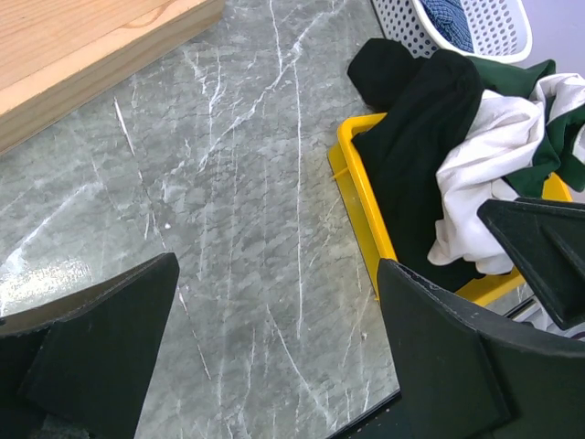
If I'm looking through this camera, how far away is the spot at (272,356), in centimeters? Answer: About 35.7 cm.
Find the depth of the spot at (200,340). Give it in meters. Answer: About 0.332 m.
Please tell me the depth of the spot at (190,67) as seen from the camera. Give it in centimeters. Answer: Estimated at 38.8 cm.
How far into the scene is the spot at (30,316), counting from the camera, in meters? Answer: Somewhere near 0.081 m.
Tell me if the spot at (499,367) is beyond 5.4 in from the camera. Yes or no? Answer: No.
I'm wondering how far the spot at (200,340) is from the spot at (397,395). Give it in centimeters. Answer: The distance is about 23.5 cm.
